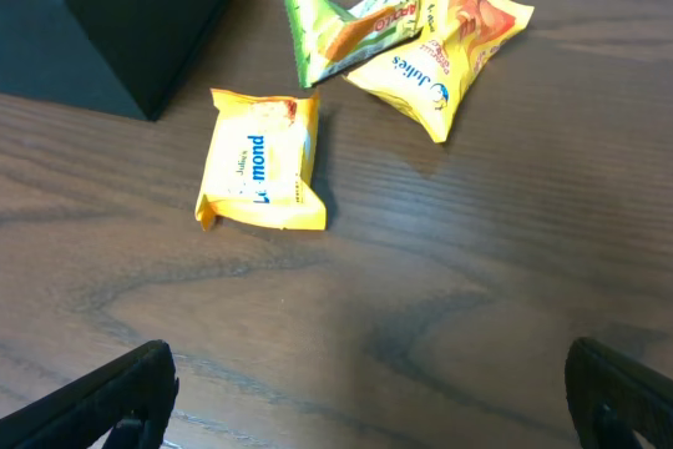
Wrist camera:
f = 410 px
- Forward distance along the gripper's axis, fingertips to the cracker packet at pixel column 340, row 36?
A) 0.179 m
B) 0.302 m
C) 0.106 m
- A) 0.179 m
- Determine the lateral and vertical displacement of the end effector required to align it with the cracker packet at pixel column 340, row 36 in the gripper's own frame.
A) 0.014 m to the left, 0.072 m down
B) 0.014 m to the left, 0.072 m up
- B) 0.014 m to the left, 0.072 m up
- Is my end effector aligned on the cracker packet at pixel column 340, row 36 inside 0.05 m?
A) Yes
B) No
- B) No
